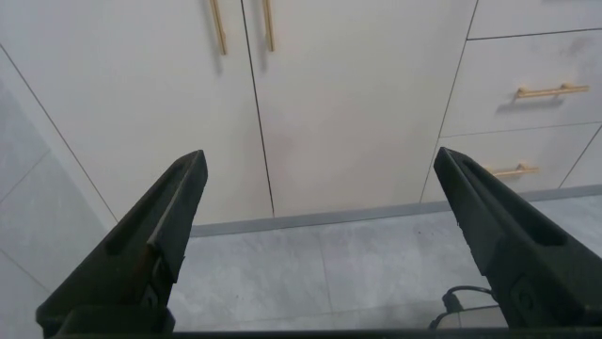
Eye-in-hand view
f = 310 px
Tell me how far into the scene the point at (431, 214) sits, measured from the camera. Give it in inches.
38.7in or so.
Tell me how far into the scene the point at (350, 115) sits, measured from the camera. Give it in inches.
26.4in or so.
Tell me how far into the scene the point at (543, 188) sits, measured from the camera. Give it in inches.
35.7in or so.
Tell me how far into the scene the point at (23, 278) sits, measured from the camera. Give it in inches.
20.8in or so.
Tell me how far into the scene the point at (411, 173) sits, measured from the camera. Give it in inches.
31.7in or so.
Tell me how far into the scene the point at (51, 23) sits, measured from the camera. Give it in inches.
19.1in or so.
